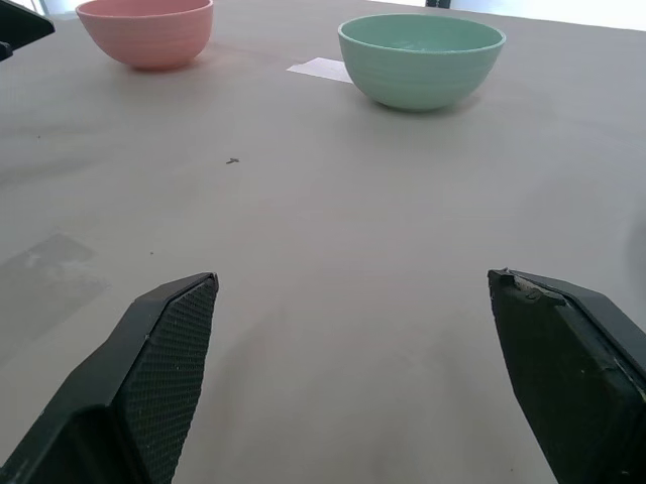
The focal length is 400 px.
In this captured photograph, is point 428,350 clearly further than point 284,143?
No

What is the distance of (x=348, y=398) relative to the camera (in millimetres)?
127

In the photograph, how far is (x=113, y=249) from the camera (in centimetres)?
19.6

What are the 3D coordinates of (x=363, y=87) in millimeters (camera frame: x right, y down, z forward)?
(36, -120, 309)

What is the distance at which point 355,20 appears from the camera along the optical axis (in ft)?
1.08

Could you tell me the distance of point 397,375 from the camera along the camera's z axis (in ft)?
0.44

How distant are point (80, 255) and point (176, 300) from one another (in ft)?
0.47

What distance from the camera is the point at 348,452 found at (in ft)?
0.37

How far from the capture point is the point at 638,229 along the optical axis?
0.670 ft

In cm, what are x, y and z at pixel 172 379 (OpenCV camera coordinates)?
(-2.7, 2.6, 7.3)

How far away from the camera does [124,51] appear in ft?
1.21

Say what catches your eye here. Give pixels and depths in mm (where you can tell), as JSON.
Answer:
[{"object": "green bowl", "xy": [421, 59]}, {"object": "pink bowl", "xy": [146, 30], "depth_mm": 352}]

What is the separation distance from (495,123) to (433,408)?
251 mm

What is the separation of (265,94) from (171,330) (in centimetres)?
31.7

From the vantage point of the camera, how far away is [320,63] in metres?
0.42

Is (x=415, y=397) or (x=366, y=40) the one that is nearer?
(x=415, y=397)

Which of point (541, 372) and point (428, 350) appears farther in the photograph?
point (428, 350)

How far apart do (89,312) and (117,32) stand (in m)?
0.30
